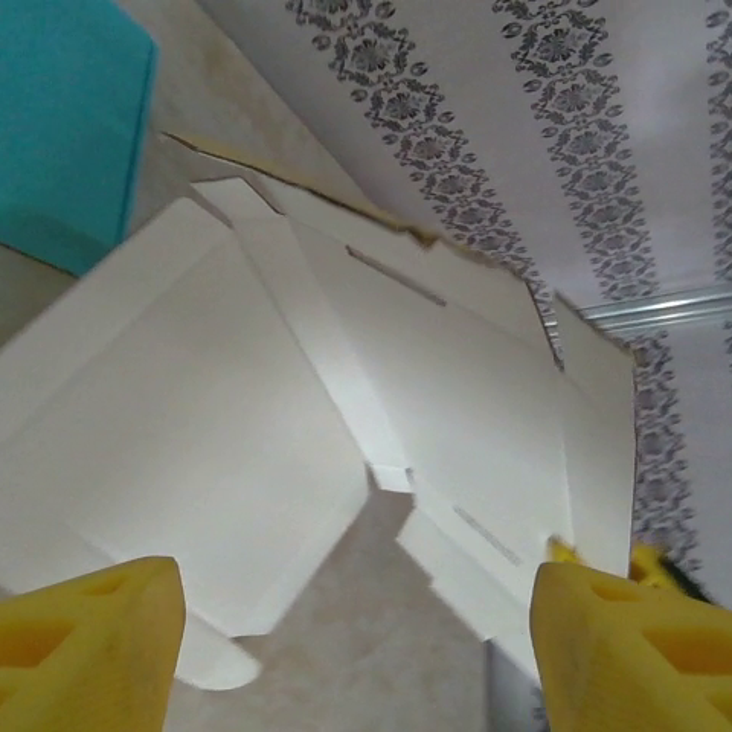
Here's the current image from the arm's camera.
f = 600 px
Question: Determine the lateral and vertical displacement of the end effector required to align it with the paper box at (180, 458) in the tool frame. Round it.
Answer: left: 0.08 m, down: 0.08 m

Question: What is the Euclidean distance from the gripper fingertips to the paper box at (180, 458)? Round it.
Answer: 0.19 m

